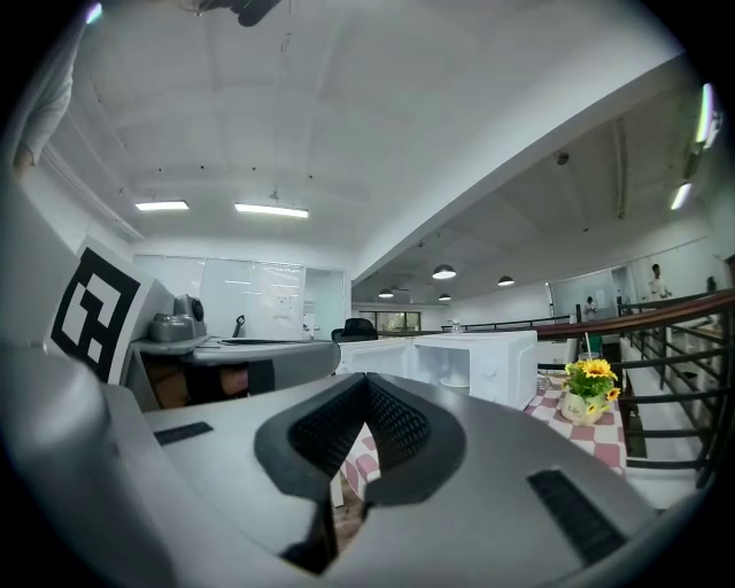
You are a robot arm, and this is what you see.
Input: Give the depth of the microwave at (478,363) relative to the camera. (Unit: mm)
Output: 420mm
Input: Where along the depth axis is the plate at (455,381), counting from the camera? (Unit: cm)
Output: 61.7cm
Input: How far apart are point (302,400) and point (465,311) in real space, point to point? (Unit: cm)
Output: 690.5cm
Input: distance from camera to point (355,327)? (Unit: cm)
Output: 167.2cm
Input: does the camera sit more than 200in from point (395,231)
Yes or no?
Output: no
